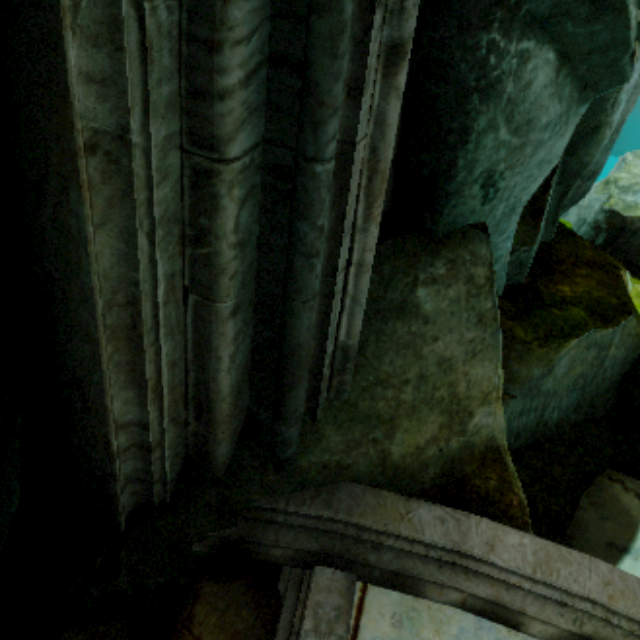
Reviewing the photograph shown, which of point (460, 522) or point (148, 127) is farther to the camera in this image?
point (460, 522)

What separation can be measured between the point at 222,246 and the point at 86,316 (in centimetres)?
59

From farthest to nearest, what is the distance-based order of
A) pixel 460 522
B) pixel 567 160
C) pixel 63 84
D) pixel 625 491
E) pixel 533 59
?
pixel 567 160, pixel 625 491, pixel 460 522, pixel 533 59, pixel 63 84

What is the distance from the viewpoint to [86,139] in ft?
7.07

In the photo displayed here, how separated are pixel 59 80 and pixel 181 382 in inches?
62.3

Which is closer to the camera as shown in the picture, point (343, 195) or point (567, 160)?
point (343, 195)

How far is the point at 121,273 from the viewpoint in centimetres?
259

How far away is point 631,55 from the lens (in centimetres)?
290

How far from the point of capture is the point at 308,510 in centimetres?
366

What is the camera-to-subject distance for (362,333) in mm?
3575

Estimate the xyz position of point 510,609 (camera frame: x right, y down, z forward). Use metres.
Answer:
(1.02, 1.50, 3.45)

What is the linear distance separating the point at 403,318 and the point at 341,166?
50.5 inches

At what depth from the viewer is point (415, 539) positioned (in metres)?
3.58

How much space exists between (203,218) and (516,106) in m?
1.66

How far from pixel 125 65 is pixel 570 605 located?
3334 millimetres

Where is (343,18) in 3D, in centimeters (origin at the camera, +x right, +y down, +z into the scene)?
(7, -103, 201)

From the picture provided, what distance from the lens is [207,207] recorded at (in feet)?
8.17

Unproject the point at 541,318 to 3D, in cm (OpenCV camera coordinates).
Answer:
(176, -2, 479)

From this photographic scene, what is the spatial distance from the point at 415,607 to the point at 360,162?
2355 millimetres

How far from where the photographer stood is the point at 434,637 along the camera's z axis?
11.2 ft

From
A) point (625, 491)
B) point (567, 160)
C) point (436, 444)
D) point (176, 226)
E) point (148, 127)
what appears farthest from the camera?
point (567, 160)

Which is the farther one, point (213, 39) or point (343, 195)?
point (343, 195)

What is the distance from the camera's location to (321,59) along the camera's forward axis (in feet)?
6.89
